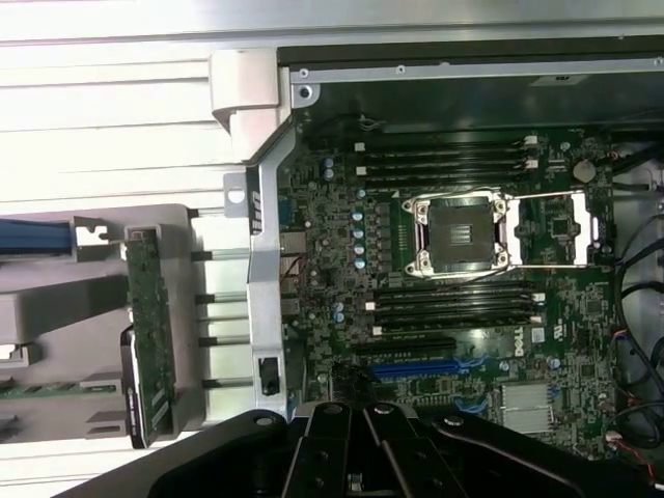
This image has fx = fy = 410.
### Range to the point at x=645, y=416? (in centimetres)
36.6 cm

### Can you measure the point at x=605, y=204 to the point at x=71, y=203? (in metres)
0.486 m

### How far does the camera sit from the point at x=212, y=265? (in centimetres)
37.7 cm

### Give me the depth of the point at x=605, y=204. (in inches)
14.4 in

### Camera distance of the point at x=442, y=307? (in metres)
0.362 m

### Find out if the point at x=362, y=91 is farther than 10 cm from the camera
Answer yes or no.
yes

